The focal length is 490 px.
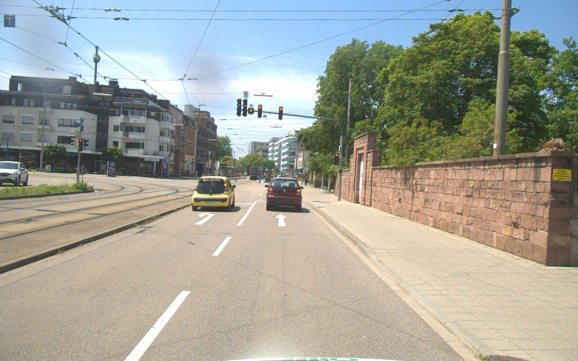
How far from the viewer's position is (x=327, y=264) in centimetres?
867

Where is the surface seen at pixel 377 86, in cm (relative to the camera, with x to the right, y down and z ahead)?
(728, -748, 4195)

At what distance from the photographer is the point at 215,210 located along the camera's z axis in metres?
20.7

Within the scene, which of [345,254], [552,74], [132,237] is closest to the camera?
[345,254]

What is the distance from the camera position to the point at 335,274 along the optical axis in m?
7.75

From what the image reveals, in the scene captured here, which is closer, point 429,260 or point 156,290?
point 156,290

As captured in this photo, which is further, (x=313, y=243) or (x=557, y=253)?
(x=313, y=243)

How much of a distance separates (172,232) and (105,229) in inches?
66.5

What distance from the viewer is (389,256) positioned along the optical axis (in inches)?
368

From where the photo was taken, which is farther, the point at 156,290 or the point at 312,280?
the point at 312,280

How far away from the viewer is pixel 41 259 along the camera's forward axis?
8.65 m

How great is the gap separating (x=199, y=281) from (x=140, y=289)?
872 millimetres

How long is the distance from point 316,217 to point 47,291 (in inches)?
511

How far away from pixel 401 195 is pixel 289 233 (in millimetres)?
7280

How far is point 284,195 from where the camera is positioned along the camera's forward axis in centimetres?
2155

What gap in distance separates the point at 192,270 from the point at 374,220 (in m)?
9.77

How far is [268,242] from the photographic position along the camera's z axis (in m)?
11.4

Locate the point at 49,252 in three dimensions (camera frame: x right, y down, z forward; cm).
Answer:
(-452, 133, 901)

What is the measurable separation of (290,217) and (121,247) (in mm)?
8848

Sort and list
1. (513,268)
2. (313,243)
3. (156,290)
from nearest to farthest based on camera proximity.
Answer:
(156,290) → (513,268) → (313,243)

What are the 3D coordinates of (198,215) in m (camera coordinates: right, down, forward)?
(-3.58, 1.36, 18.32)

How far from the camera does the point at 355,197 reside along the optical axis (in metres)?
29.9

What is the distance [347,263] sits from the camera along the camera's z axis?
8.78m
